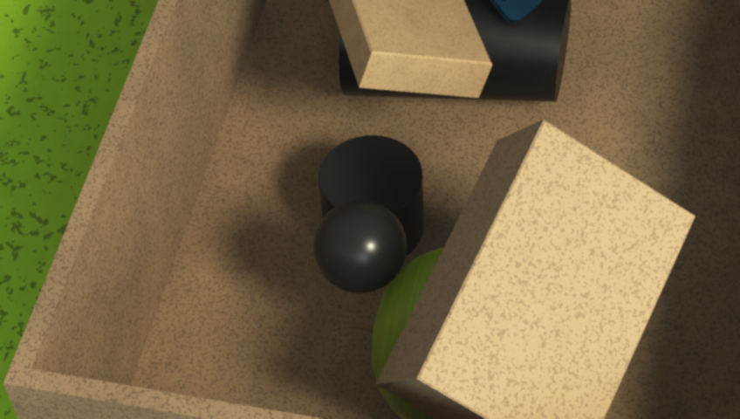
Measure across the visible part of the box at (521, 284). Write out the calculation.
True span: about 8.5 cm
Edges: (444, 246), (637, 342)
Apparent span = sqrt((637 - 444)^2 + (342 - 246)^2) = 216 px
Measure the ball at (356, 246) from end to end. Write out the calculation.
True span: about 3.9 cm
Edges: (313, 246), (406, 246)
Apparent span = 406 - 313 = 93 px
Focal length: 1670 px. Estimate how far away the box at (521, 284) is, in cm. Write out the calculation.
Distance from the camera = focal length * true span / apparent span = 1670 * 8.5 / 216 = 65.7 cm
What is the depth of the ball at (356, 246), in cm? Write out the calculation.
Distance from the camera = focal length * true span / apparent span = 1670 * 3.9 / 93 = 70.0 cm
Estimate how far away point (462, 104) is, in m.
0.851
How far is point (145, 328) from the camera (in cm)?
76.8
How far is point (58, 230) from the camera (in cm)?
81.7
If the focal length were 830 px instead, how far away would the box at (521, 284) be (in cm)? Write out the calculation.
Distance from the camera = focal length * true span / apparent span = 830 * 8.5 / 216 = 32.7 cm
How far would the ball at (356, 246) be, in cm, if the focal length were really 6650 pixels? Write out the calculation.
Distance from the camera = focal length * true span / apparent span = 6650 * 3.9 / 93 = 278.9 cm
